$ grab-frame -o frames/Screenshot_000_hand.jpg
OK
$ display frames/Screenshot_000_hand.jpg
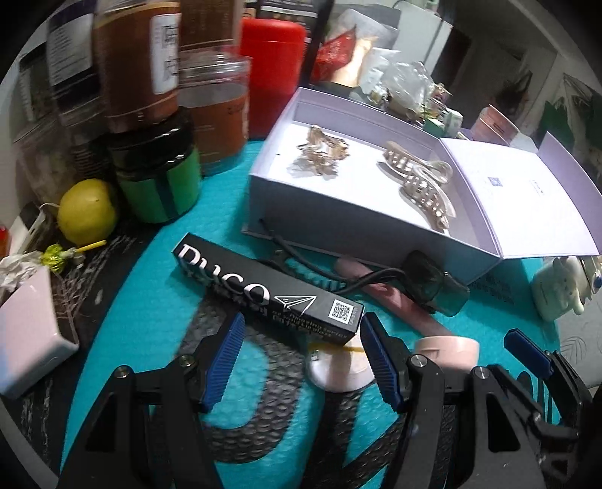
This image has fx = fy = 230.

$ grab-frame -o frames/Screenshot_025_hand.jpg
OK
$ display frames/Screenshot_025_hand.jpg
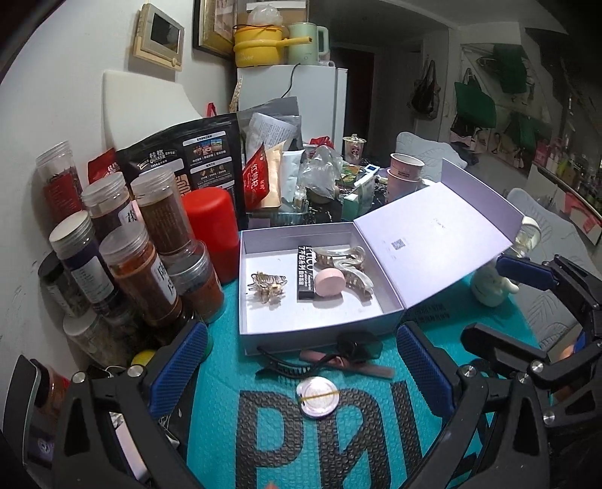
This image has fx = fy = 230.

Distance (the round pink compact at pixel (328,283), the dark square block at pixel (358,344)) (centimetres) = 11.7
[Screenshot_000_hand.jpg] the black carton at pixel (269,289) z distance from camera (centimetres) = 12.2
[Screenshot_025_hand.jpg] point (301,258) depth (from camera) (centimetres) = 41.8
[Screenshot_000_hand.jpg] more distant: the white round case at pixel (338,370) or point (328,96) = point (328,96)
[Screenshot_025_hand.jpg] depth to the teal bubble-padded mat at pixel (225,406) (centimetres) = 23.4
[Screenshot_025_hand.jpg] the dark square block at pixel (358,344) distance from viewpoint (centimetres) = 25.7
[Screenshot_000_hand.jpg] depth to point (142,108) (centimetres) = 10.1
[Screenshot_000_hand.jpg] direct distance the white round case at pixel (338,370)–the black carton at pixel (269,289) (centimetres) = 6.2
